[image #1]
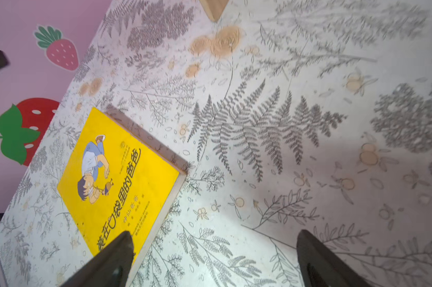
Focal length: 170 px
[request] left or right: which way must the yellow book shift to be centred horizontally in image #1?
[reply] right
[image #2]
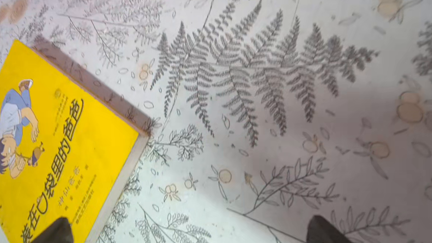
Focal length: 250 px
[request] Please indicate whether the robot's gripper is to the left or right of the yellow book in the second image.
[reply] right
